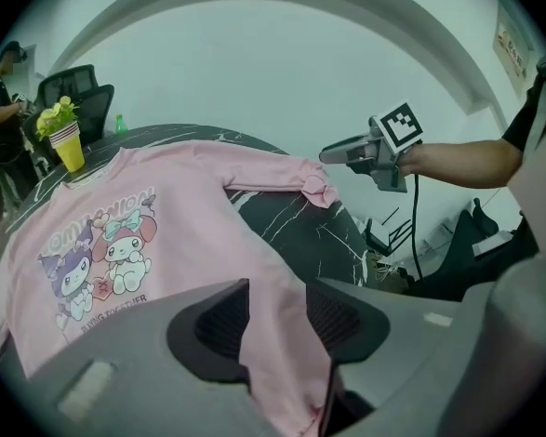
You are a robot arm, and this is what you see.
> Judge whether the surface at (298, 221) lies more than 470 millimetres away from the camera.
no
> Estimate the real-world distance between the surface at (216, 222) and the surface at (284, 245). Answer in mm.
about 92 millimetres
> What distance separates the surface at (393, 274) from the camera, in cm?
about 107.7 centimetres
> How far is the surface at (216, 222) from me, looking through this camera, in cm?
about 16.0 centimetres
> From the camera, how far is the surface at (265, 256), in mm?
about 144 millimetres
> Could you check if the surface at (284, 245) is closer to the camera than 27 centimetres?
yes
